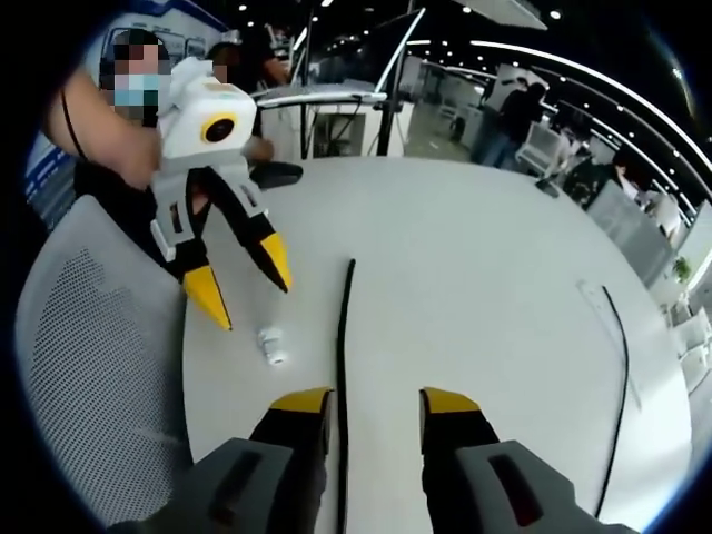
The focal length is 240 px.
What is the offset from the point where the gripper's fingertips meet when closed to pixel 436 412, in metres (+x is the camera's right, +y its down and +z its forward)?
(0.022, -0.011, -0.051)

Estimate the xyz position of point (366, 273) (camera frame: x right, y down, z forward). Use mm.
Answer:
(0, -3, 260)

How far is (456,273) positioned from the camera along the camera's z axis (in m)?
0.28

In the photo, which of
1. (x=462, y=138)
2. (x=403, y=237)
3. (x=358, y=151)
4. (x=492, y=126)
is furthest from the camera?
(x=462, y=138)

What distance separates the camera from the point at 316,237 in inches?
11.38

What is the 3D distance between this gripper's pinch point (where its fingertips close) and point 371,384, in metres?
0.06

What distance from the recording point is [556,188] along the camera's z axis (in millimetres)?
691

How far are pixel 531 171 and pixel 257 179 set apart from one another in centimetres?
297.5

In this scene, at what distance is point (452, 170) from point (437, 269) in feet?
1.22

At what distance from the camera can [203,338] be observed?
18.0cm

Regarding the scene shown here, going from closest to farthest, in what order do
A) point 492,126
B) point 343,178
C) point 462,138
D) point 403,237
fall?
point 403,237 → point 343,178 → point 492,126 → point 462,138

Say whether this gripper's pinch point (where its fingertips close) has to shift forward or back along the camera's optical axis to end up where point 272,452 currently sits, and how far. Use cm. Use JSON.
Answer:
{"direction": "back", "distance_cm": 7.3}

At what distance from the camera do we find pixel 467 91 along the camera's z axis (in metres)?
2.97

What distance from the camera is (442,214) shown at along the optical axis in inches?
14.37

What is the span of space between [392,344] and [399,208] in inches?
8.92

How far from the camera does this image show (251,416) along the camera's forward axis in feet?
0.48

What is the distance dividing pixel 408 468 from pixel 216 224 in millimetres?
370

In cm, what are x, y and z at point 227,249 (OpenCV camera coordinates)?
(-17.5, -3.3, 25.9)

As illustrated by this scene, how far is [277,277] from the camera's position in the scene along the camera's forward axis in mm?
190

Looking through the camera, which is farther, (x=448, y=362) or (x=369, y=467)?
(x=448, y=362)

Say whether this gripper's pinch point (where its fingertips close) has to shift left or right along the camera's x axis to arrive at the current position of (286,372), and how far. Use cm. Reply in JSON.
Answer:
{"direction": "left", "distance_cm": 7.1}

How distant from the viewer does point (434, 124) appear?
12.094ft

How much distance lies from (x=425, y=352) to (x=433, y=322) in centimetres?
3.6

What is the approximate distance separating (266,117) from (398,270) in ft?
5.59

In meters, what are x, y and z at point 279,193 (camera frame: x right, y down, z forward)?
(-0.143, -0.137, 0.352)

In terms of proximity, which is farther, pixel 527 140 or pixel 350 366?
pixel 527 140

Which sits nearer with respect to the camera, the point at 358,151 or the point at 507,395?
the point at 507,395
